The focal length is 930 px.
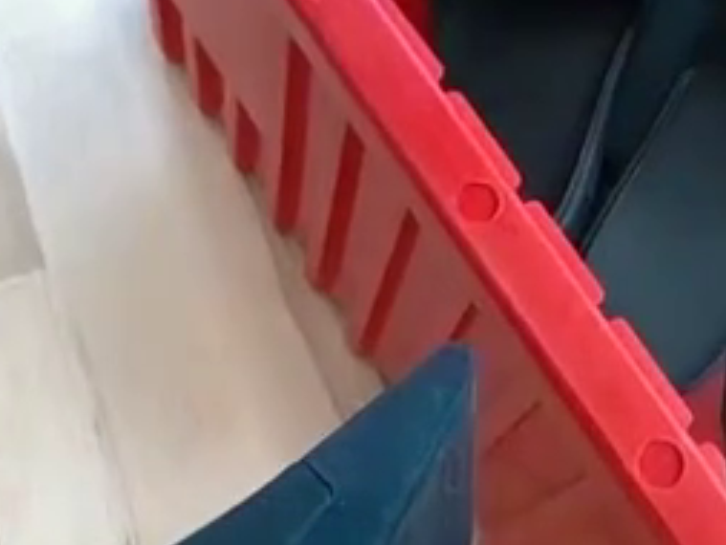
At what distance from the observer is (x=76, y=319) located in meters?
0.390

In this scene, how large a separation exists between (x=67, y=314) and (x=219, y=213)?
7.2 cm

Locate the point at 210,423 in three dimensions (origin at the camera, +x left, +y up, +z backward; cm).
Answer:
(5.7, -5.8, -38.1)

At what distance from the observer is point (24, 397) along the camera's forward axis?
0.378 m

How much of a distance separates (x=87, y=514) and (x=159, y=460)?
0.099 ft

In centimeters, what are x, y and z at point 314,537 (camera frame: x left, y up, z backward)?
(0.3, -1.8, -6.4)

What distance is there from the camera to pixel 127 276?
1.309 feet

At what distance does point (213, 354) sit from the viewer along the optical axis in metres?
0.390

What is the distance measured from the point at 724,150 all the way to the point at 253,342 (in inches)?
8.04

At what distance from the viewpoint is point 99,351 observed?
387 mm

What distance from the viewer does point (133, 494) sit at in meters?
0.368

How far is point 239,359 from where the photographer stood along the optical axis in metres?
0.390

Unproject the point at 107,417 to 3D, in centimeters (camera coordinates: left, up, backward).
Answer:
(9.5, -5.5, -37.8)

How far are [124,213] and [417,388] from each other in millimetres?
336

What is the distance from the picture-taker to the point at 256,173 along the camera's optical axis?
41.0 cm

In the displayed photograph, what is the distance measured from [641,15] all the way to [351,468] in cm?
32.8

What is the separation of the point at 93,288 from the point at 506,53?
0.629 feet

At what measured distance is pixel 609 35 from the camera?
0.354m
